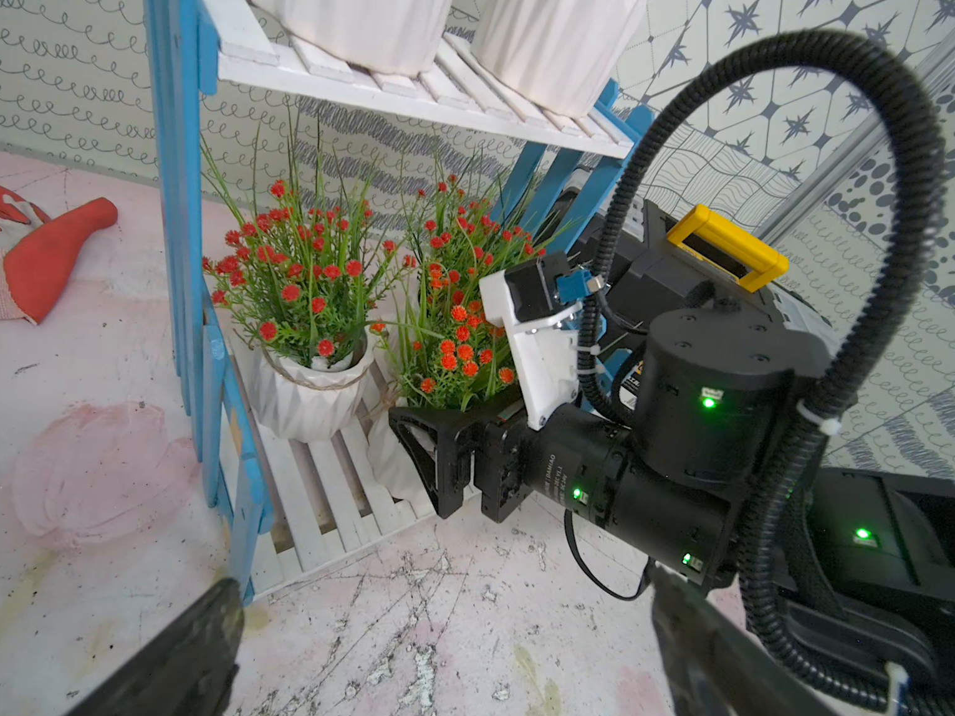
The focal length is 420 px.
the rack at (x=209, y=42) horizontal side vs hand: Left
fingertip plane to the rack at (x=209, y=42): 11.1 centimetres
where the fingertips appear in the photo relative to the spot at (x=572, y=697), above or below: Above
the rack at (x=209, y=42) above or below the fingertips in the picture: Above
